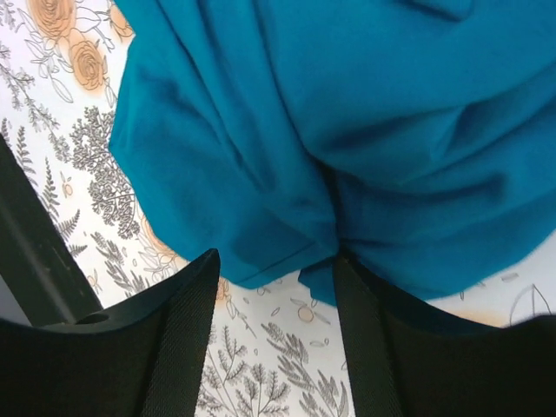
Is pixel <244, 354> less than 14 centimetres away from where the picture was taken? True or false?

false

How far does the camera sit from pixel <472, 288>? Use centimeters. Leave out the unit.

14.4

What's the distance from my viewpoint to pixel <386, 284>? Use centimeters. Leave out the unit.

10.2

